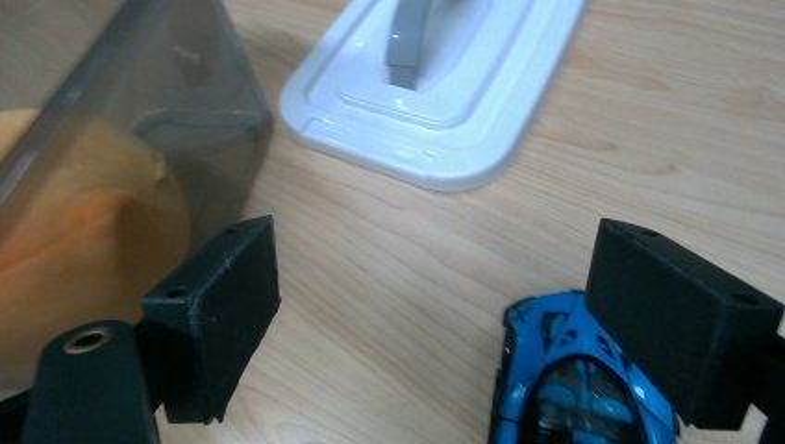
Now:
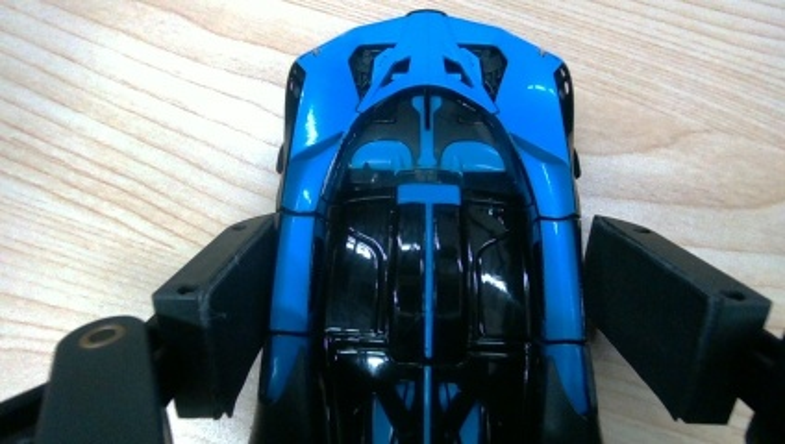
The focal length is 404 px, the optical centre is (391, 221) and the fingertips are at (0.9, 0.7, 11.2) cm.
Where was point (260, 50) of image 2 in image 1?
[472, 282]
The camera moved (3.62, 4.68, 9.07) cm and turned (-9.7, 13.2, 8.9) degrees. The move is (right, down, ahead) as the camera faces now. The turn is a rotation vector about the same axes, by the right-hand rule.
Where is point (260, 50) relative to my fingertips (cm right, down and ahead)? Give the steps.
In image 1: (472, 282)
Lens distortion: small
Corrected for the turn = (472, 282) rotated by (9.7, -13.2, -8.9) degrees = (381, 207)
Parallax in y = 207 - 50 = 157 px
Pixels from centre = 207 - 221 = -14 px
Depth = (focal length × move down - pixels from centre × move ahead) / parallax = (404 × 4.68 - (-14) × 9.07) / 157 = (1890.72 - (-126.98)) / 157 = 2017.7 / 157 = 12.9 cm
Right of the camera = (x - centre x) × depth / focal length = (260 - 391) × 12.9 / 404 = -4.2 cm
Down from the camera = (y - centre y) × depth / focal length = (50 - 221) × 12.9 / 404 = -5.5 cm
From the fingertips = (right, down, depth) - fingertips = (-4.2, -5.5, 12.9) - (0.9, 0.7, 11.2) = (-5.1, -6.2, 1.7) cm
Between the fingers? no
